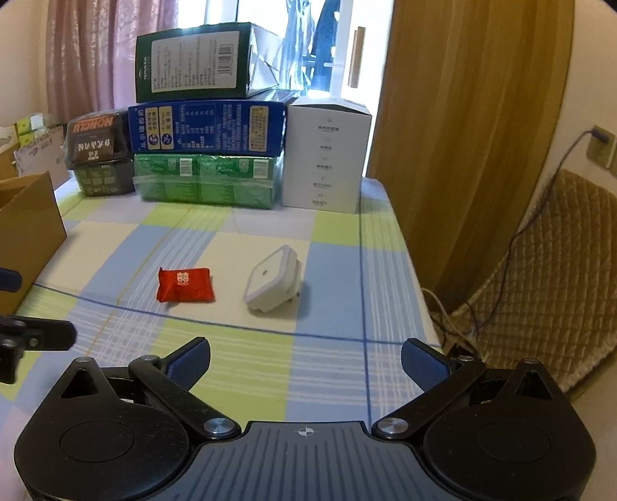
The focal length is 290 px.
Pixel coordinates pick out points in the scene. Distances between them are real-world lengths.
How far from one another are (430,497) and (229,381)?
24.5 centimetres

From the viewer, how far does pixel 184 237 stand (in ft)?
1.374

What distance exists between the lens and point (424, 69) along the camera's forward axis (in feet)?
1.658

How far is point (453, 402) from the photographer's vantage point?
0.062 m

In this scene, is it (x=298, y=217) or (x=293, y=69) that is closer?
(x=298, y=217)

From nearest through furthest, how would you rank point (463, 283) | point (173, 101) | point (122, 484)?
point (122, 484), point (173, 101), point (463, 283)

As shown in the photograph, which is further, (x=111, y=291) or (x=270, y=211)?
(x=270, y=211)

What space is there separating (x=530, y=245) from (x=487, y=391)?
71.3 cm

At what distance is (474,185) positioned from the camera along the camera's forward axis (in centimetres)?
66.1

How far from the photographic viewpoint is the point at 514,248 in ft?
2.093

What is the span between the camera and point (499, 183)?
0.652 metres

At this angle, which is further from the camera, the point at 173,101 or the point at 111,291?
the point at 173,101

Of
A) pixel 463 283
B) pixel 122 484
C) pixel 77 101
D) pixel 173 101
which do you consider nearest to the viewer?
pixel 122 484

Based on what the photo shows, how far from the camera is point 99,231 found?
1.349 feet

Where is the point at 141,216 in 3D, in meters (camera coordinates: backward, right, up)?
(-0.456, -0.290, 0.063)

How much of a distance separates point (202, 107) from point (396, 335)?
1.385ft

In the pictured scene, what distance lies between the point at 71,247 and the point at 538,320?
3.086 ft

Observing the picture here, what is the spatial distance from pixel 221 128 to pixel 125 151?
0.699 ft

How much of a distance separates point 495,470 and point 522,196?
0.870 metres

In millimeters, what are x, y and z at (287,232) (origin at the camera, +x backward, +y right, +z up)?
(-451, -31, 28)

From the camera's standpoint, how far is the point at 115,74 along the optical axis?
1118mm

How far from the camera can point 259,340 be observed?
0.289 meters

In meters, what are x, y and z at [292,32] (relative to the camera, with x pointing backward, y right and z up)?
(-1.457, -0.095, 1.351)
